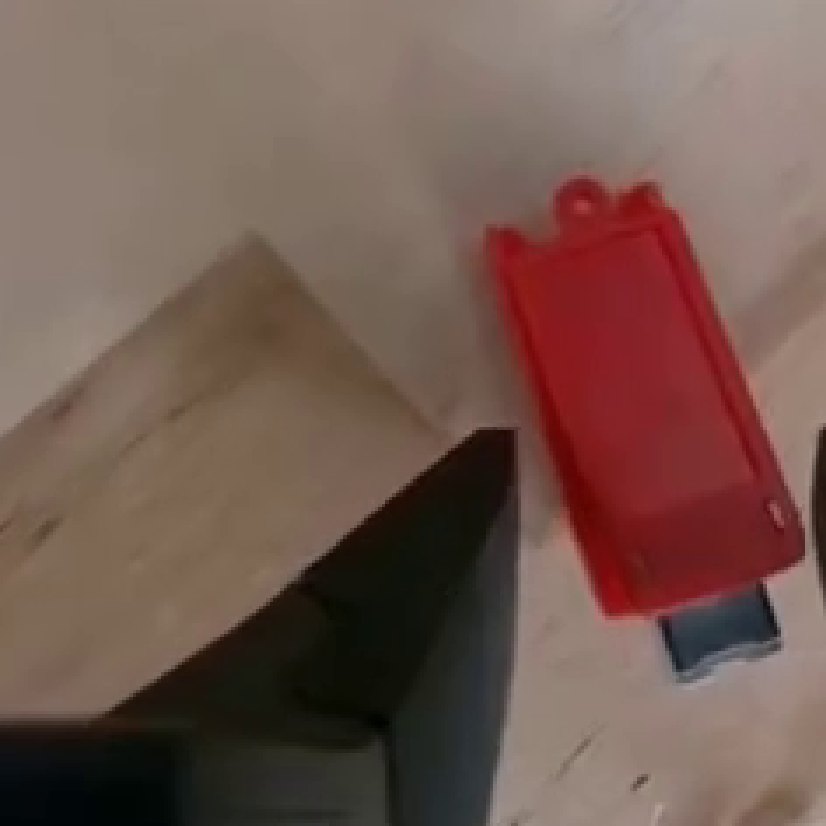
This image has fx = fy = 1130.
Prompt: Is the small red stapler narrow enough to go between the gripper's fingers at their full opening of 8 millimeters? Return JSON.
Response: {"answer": false}

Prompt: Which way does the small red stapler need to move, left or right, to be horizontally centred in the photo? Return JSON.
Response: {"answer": "left"}

